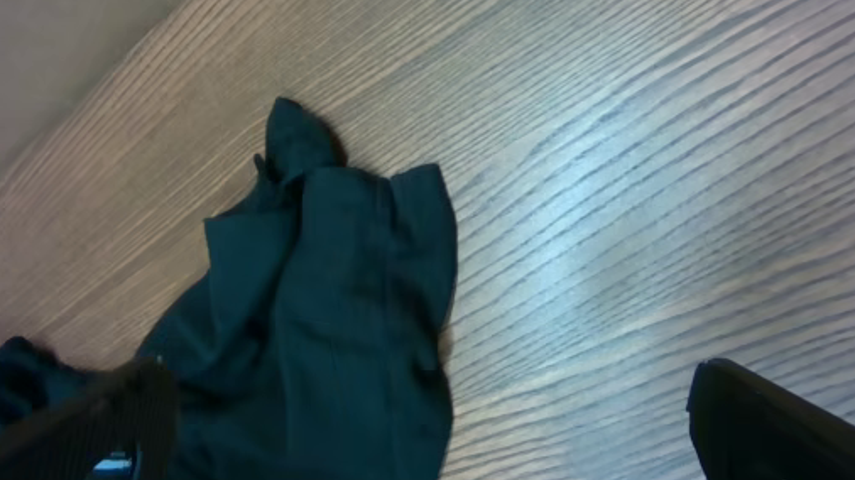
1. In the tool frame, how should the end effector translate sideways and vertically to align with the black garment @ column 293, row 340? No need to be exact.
10 centimeters left, 18 centimeters down
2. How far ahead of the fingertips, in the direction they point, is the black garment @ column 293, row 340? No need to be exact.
22 centimeters
